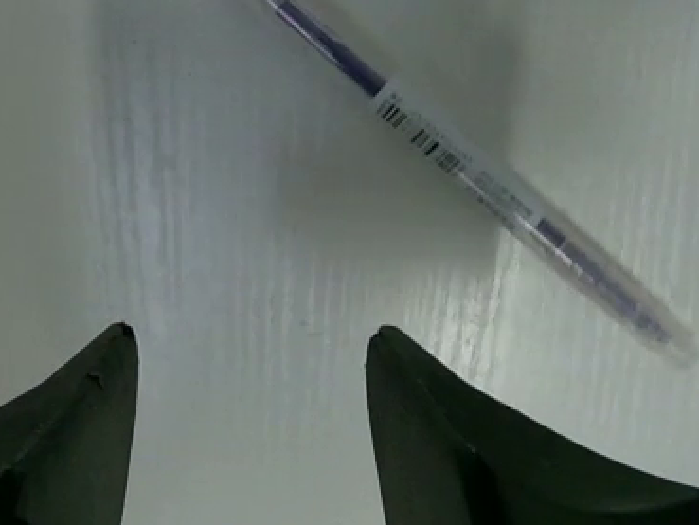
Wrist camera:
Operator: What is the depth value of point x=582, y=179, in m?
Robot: 0.184m
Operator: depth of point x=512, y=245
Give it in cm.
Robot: 19.1cm
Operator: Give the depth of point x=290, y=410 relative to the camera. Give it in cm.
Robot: 21.2cm
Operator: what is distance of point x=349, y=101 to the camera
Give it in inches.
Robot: 7.1in
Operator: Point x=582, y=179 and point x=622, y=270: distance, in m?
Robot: 0.025m
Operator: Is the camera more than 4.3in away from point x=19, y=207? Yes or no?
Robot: Yes
